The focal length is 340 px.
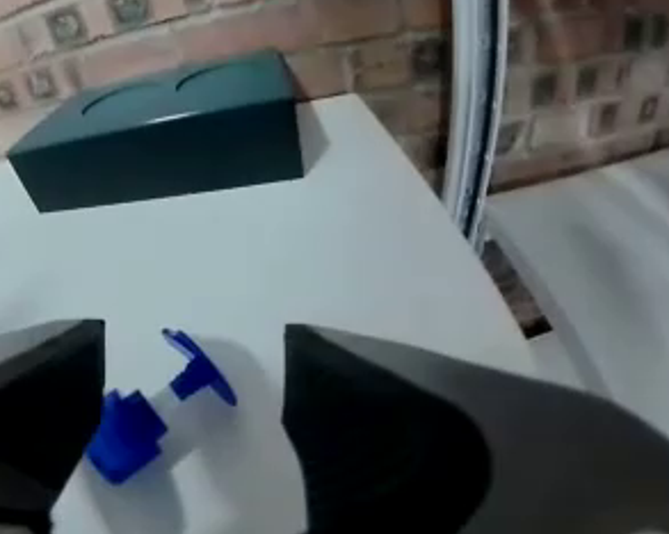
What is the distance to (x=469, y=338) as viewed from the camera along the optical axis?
17.2cm

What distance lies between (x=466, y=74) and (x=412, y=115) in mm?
87

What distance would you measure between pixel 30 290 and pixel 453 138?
16.32 inches

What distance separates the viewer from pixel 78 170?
0.663 feet

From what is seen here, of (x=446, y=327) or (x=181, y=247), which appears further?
(x=181, y=247)

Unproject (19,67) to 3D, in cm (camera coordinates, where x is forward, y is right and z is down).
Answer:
(22.9, -34.1, -20.7)

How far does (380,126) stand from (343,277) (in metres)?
0.168

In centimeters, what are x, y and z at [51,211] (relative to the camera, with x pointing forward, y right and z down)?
(22.8, -23.7, -3.3)

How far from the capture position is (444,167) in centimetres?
45.7

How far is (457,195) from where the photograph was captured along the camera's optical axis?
417mm

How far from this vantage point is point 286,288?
7.48 inches

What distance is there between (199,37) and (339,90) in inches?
6.35

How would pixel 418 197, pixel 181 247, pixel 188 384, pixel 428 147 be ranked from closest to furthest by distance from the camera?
pixel 188 384, pixel 181 247, pixel 418 197, pixel 428 147

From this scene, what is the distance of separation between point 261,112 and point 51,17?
277mm

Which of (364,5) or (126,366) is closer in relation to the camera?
(126,366)

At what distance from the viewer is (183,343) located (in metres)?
0.148

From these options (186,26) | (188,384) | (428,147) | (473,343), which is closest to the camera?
(188,384)

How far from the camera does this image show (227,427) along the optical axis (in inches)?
5.62

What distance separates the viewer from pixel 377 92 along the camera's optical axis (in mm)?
363

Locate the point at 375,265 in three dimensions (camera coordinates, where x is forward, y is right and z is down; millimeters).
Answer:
(200, 22, 0)

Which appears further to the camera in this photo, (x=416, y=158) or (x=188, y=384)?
(x=416, y=158)

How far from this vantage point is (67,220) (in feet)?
0.736

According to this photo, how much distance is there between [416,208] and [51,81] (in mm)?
392
